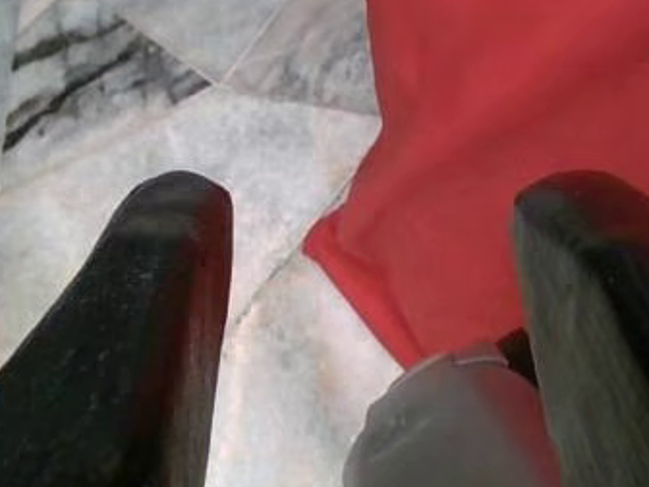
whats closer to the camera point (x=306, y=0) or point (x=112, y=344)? point (x=112, y=344)
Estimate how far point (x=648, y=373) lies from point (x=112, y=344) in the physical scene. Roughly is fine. 44 millimeters
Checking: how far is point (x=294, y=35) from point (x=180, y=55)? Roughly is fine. 101 millimeters
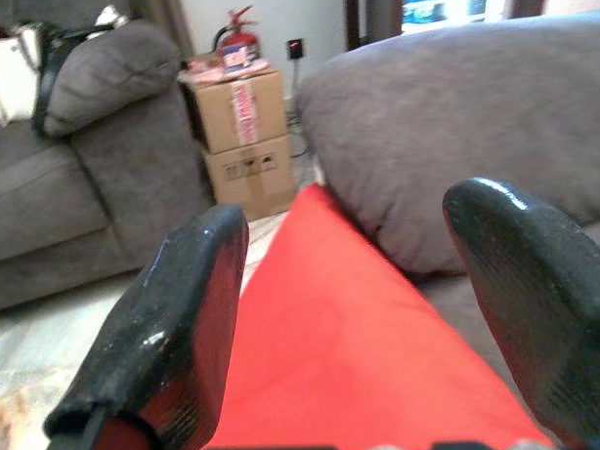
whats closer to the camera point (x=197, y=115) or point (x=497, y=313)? point (x=497, y=313)
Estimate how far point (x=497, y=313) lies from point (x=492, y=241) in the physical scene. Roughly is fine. 15 millimeters
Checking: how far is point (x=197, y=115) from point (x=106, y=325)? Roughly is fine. 1010 millimeters
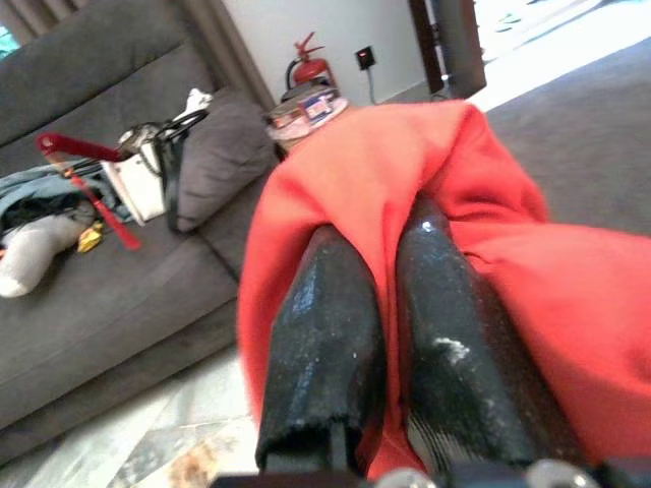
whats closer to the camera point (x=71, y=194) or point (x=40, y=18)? point (x=71, y=194)
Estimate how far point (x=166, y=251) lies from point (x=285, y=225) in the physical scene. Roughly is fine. 886 millimeters
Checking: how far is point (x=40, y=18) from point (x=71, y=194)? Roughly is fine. 738 millimeters
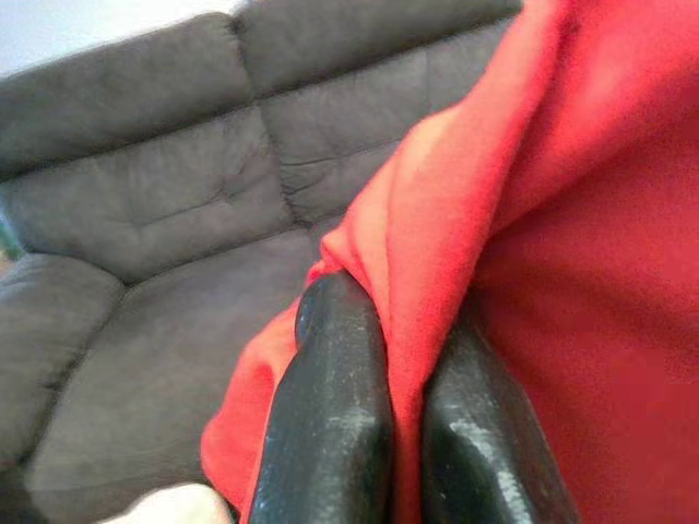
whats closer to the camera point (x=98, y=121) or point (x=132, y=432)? point (x=132, y=432)
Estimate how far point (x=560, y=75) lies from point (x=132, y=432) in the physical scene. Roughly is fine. 796 millimeters
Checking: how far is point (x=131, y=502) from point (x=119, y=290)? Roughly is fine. 492 millimeters
